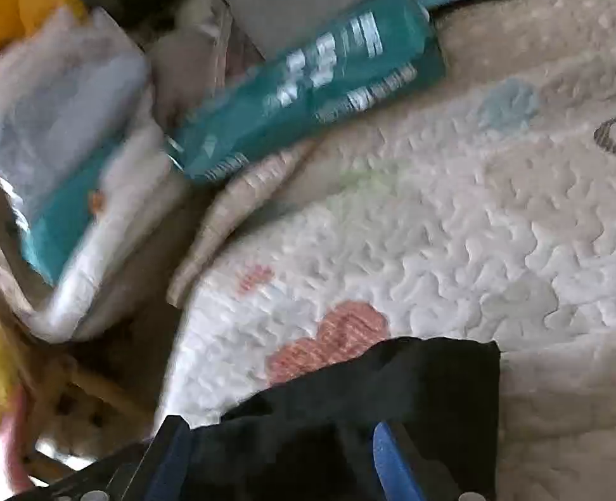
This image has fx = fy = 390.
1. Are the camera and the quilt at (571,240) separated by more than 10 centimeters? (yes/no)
Yes.
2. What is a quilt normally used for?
It is normally used to cover a bed and keep people warm.
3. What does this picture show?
It shows a pale quilted bed cover with a dark piece of cloth near two blue gripper fingers, a teal package with white writing, and some blurry items piled at the left.
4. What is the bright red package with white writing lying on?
The package with white writing is teal, not red, and it is lying on the pale quilted cover.
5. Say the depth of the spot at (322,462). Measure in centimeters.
14.0
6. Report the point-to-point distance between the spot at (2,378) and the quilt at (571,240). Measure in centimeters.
90.2
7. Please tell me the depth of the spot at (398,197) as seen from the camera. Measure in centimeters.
31.2
